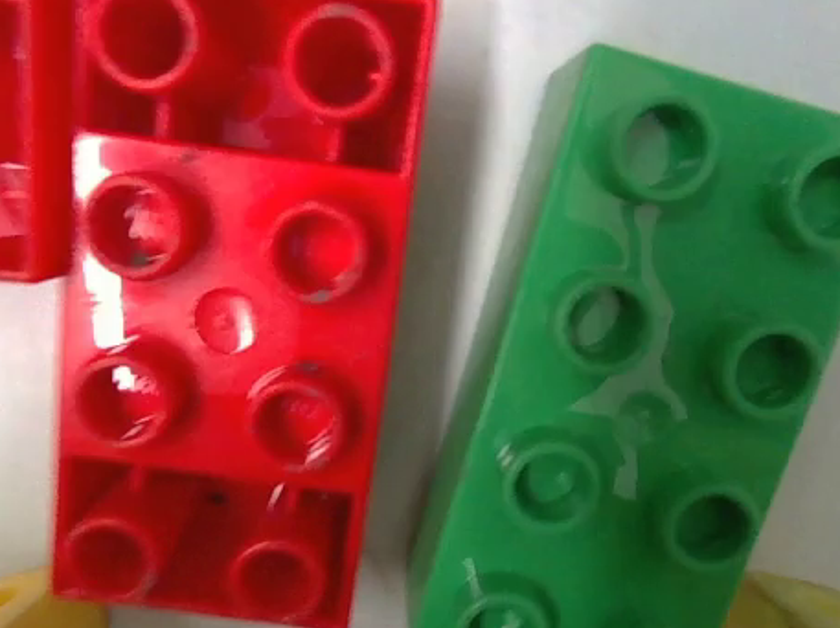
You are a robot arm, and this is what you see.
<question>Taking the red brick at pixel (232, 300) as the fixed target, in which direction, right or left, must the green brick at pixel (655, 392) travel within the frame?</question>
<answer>left</answer>
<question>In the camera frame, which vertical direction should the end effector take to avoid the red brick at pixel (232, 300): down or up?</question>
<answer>down</answer>
